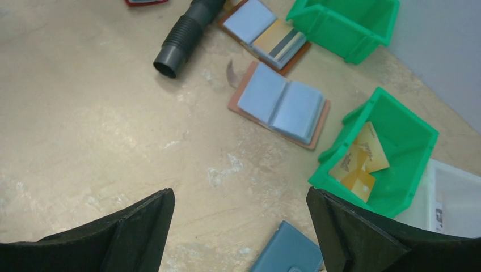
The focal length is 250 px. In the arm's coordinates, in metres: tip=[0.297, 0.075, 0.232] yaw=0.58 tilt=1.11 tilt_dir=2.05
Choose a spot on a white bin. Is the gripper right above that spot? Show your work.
White bin: pixel (448, 192)
Going straight down, the gripper lands at: (210, 219)
Offset right in the image ≈ 0.398 m
Offset up in the image ≈ 0.040 m
Image right, in the arm's axes = (cos(yaw), sin(yaw)) = (cos(0.58), sin(0.58)) = (0.836, 0.548)
Image up, in the arm's axes = (-sin(yaw), cos(yaw)) = (-0.548, 0.836)
Move = offset right × image right + offset up × image up = 0.398 × (0.836, 0.548) + 0.040 × (-0.548, 0.836) = (0.311, 0.252) m
Goal = tip + move = (0.297, 0.075) + (0.311, 0.252) = (0.608, 0.327) m
Length of the move = √(0.311² + 0.252²) = 0.400 m
Lined up (within 0.02 m)? 0.400 ≥ 0.02, so no
